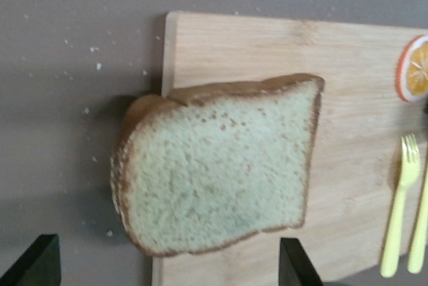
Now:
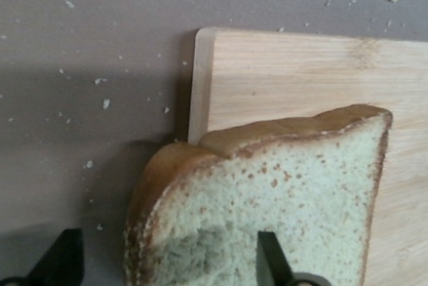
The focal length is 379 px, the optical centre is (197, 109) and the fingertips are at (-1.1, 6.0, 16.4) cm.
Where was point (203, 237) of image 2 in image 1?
[167, 163]
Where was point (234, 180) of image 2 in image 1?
[190, 122]
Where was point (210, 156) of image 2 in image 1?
[171, 103]
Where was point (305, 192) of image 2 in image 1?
[249, 137]
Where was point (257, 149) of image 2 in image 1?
[208, 100]
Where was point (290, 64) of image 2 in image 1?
[239, 40]
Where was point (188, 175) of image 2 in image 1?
[155, 115]
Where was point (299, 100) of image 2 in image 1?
[249, 67]
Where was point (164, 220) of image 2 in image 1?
[137, 147]
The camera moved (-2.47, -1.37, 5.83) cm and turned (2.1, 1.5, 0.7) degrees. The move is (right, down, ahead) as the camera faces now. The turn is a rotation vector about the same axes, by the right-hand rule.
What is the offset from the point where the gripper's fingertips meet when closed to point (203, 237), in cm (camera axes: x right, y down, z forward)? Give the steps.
In image 1: (167, 163)
Lens distortion: small
Without the rotation = (167, 163) rotated by (-2.1, -1.5, -0.7) degrees = (158, 178)
Shift in y = 178 - 237 = -59 px
Pixels from centre = 178 - 109 = 69 px
Depth = (focal length * move down - pixels from centre * move ahead) / shift = (379 * (-1.37) - 69 * 5.83) / (-59) = (-519.23 - 402.27) / (-59) = -921.5 / (-59) = 15.6 cm
Right of the camera = (x - centre x) * depth / focal length = (203 - 197) * 15.6 / 379 = 0.2 cm
Down from the camera = (y - centre y) * depth / focal length = (237 - 109) * 15.6 / 379 = 5.3 cm
Offset = (right, down, depth) - fingertips = (0.2, 5.3, 15.6) - (-1.1, 6.0, 16.4) = (1.3, -0.7, -0.8) cm
Would closing now pinch that exact spot? yes
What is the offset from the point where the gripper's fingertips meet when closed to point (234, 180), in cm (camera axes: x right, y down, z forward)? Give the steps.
In image 1: (190, 122)
Lens distortion: small
Without the rotation = (190, 122) rotated by (-2.1, -1.5, -0.7) degrees = (180, 136)
Shift in x = 180 - 234 = -54 px
Pixels from centre = 180 - 197 = -17 px
Depth = (focal length * move right - pixels from centre * move ahead) / shift = (379 * (-2.47) - (-17) * 5.83) / (-54) = (-936.13 - (-99.11)) / (-54) = -837.02 / (-54) = 15.5 cm
Right of the camera = (x - centre x) * depth / focal length = (234 - 197) * 15.5 / 379 = 1.5 cm
Down from the camera = (y - centre y) * depth / focal length = (180 - 109) * 15.5 / 379 = 2.9 cm
Offset = (right, down, depth) - fingertips = (1.5, 2.9, 15.5) - (-1.1, 6.0, 16.4) = (2.6, -3.1, -0.9) cm
Would closing now pinch that exact spot? no
